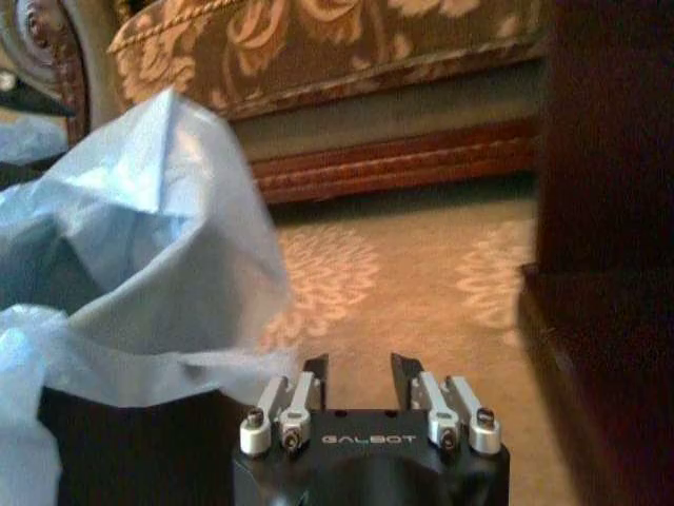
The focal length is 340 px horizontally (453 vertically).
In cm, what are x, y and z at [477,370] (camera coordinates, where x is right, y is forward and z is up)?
(18.7, 46.6, -11.3)

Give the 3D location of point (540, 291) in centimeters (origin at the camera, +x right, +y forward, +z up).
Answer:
(26.0, 44.2, -3.1)

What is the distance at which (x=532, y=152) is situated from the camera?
2.415 feet

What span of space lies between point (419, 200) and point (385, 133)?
0.211 meters

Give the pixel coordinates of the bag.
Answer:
[158, 242]

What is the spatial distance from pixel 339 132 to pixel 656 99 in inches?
22.00

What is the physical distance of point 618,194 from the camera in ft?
1.344

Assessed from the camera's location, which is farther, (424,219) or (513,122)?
(424,219)

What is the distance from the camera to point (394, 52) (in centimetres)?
64.5

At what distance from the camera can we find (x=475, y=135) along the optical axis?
29.61 inches

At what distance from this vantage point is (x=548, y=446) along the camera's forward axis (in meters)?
0.370

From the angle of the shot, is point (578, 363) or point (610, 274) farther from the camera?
point (610, 274)

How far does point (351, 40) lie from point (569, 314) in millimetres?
509

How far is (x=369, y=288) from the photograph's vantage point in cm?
66.6

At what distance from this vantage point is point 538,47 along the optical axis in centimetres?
62.1

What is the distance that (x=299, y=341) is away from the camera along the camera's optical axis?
0.583 metres

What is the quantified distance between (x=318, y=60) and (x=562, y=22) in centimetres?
43.1

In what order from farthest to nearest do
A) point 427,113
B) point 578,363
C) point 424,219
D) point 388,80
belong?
point 424,219
point 427,113
point 388,80
point 578,363
